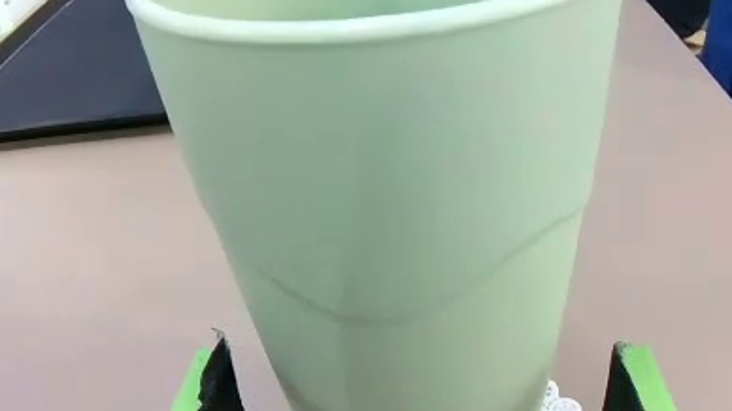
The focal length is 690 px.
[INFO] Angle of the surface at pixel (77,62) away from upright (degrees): 89°
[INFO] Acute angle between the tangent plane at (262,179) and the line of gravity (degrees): 5°
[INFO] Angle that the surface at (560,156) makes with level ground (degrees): 86°
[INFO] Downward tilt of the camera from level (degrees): 38°
